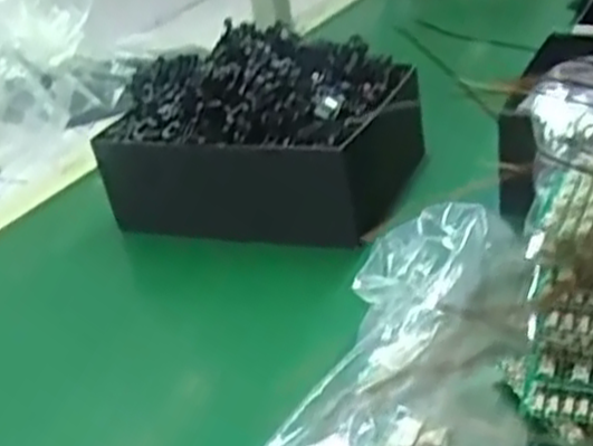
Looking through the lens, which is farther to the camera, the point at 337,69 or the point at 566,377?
the point at 337,69

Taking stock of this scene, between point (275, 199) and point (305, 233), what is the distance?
37mm

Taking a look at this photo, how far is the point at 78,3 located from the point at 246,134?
0.512m

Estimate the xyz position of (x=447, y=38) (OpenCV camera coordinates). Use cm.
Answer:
(30.2, -36.9, 164.0)

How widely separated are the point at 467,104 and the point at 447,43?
15.5cm

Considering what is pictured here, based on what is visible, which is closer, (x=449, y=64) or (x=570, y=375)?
(x=570, y=375)

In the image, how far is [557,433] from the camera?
0.422 m

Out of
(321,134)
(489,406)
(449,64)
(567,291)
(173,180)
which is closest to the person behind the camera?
(567,291)

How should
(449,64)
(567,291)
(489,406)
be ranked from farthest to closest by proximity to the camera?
(449,64) > (489,406) > (567,291)

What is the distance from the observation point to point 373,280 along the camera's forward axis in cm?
43.0

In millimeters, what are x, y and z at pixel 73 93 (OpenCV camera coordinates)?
(-276, -161, 1055)

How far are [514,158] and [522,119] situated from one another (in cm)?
4.4

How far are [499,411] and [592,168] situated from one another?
0.579 feet

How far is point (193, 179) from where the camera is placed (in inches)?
27.12

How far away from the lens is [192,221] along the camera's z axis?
71.7 centimetres

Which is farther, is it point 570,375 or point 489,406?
point 489,406

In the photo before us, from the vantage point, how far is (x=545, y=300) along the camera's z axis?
16.19 inches

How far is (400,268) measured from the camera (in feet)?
1.439

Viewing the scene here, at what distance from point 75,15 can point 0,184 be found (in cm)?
26.6

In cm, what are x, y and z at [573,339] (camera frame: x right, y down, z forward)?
(13.9, 5.8, 40.2)

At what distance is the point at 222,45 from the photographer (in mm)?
725

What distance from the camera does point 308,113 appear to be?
2.190 feet

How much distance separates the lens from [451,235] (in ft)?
1.376
